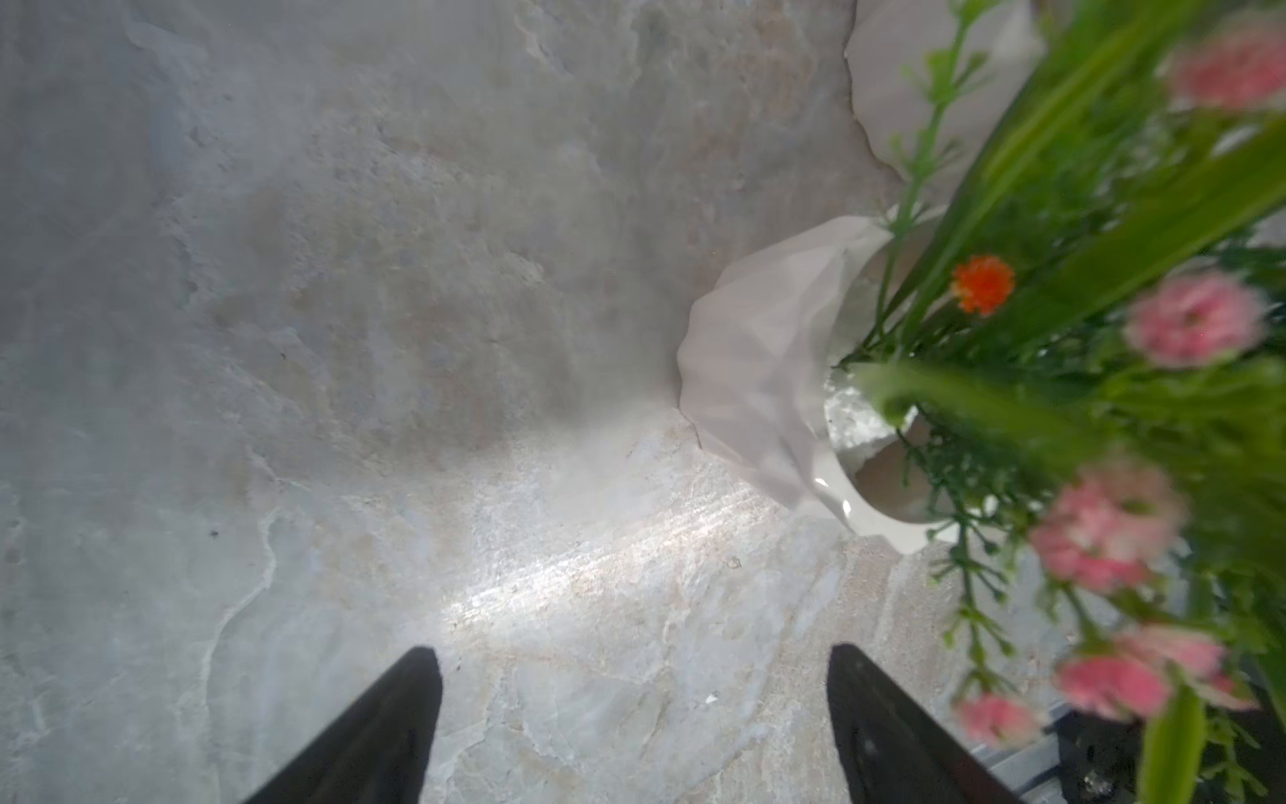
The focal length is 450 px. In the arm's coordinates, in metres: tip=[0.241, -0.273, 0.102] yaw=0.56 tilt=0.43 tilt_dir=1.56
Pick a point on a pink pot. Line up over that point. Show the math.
Pink pot: at (759, 389)
Spot straight below the gripper: (582, 514)
Offset right in the picture ≈ 0.044 m
Offset up in the picture ≈ 0.051 m
Picture right, in the arm's axes = (cos(yaw), sin(yaw)) = (cos(0.56), sin(0.56)) = (0.847, 0.531)
Picture up, in the arm's axes = (-sin(yaw), cos(yaw)) = (-0.531, 0.847)
Move = offset right × picture right + offset up × picture up = 0.044 × (0.847, 0.531) + 0.051 × (-0.531, 0.847) = (0.010, 0.067) m
Target = tip + move = (0.241, -0.273) + (0.010, 0.067) = (0.251, -0.206) m
Length of the move = √(0.010² + 0.067²) = 0.068 m
Lined up to begin with (within 0.02 m)? 0.068 ≥ 0.02, so no
